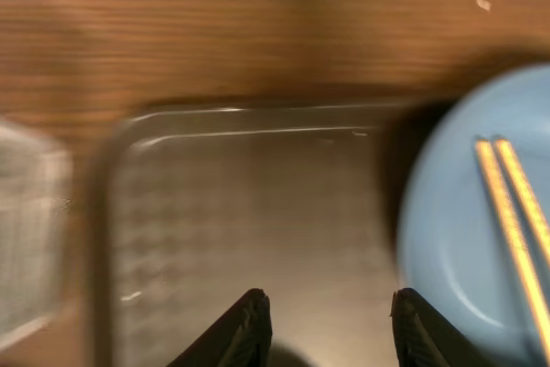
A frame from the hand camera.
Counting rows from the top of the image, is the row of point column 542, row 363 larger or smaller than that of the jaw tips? larger
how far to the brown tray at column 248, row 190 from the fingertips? 13.8 centimetres
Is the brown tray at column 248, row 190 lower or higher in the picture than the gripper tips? higher
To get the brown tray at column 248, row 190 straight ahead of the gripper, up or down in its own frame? down
